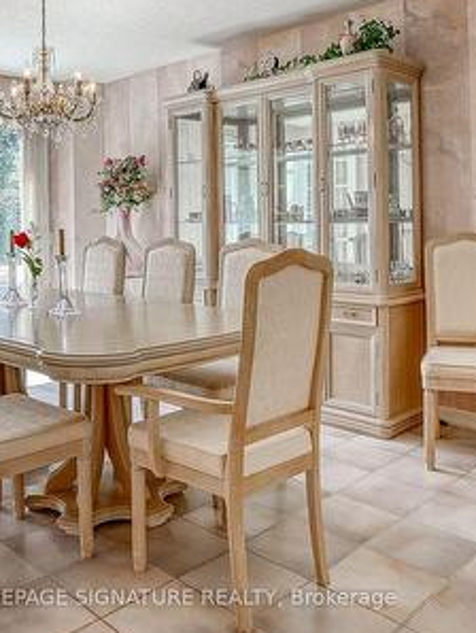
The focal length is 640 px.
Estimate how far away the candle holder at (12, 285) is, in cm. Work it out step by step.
Endpoints: (12, 254), (12, 308)
Actual size ≈ 27.9 cm
Size in the image = 308 − 254 = 54 px
Distance from the camera = focal length × actual size ÷ size in the image = 640 × 27.9 ÷ 54 = 330.7 cm
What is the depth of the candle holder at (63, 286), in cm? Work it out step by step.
Endpoints: (65, 255), (58, 316)
Actual size ≈ 29.4 cm
Size in the image = √((65 − 58)² + (316 − 255)²) = 61 px
Distance from the camera = focal length × actual size ÷ size in the image = 640 × 29.4 ÷ 61 = 308.5 cm
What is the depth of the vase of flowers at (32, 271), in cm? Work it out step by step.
Endpoints: (11, 231), (37, 301)
Actual size ≈ 37.1 cm
Size in the image = √((37 − 11)² + (301 − 231)²) = 75 px
Distance from the camera = focal length × actual size ÷ size in the image = 640 × 37.1 ÷ 75 = 316.6 cm
